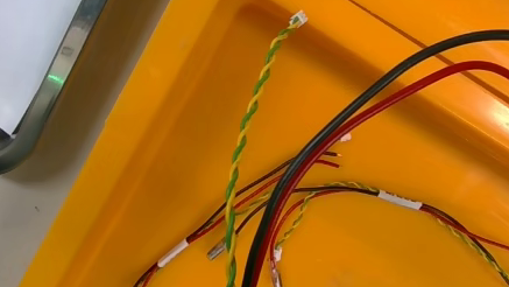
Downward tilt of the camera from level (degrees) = 75
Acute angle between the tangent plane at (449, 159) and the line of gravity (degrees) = 88
